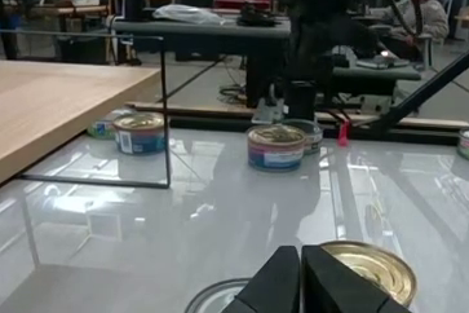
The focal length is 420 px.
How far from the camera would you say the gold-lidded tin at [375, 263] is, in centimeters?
30.4 centimeters
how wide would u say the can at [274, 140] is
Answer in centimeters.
7.8 centimeters
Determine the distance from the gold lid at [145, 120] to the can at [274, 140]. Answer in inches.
7.8 inches
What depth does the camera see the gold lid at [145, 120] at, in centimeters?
62.6 centimeters
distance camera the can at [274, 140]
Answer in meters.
0.589 meters
